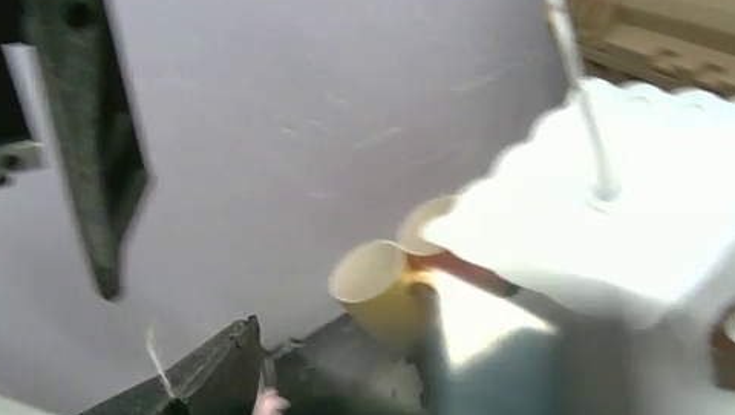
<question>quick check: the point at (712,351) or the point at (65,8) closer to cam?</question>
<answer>point at (65,8)</answer>
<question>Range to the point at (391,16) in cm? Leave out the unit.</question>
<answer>69.7</answer>
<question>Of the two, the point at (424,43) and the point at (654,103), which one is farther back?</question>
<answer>point at (424,43)</answer>
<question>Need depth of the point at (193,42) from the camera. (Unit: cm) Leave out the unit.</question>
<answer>66.2</answer>
